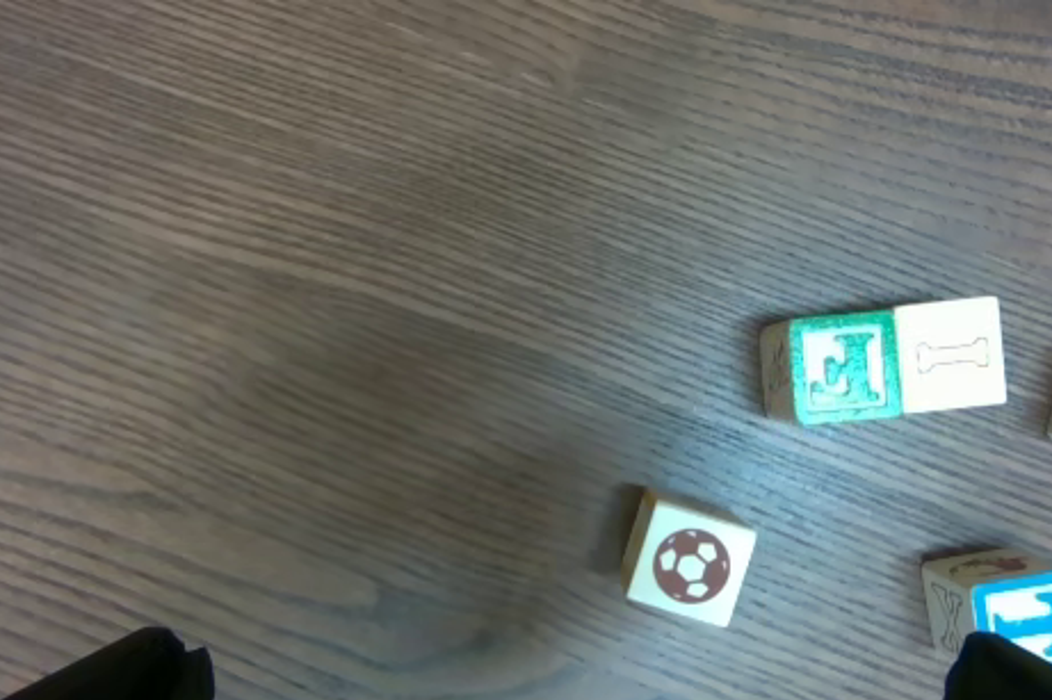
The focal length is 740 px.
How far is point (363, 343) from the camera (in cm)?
24.1
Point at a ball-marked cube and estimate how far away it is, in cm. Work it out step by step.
Pixel: (688, 557)
Opposite edges: (631, 542), (744, 576)
Apparent size = √((744 - 631)² + (576 - 542)²) = 118 px
Actual size ≈ 3.3 cm
Distance = focal length · actual size / apparent size = 740 · 3.3 / 118 = 20.7 cm
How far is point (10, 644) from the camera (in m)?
0.24
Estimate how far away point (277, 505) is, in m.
0.24
